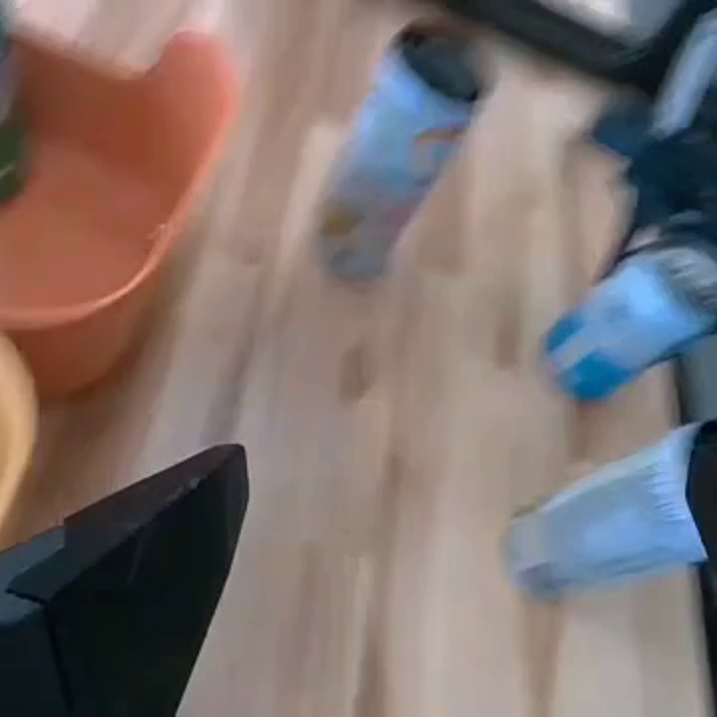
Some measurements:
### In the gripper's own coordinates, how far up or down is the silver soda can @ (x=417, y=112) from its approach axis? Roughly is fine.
The gripper should go 63 mm up.

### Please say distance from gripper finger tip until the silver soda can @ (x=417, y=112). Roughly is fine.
248 mm, roughly.

